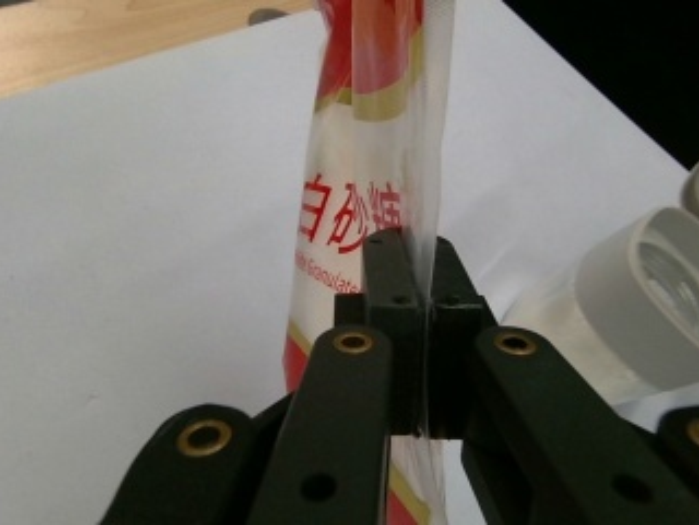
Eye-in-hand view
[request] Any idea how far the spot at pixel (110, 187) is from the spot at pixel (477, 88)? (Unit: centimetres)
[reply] 30.2 centimetres
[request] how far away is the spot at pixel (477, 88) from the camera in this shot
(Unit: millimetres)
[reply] 404 millimetres
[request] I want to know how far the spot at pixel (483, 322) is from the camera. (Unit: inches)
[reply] 3.3 inches
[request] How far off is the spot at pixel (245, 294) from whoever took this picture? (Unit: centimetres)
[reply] 24.6 centimetres
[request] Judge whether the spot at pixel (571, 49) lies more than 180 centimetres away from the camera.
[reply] no
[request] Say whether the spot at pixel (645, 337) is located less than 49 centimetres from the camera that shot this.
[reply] yes
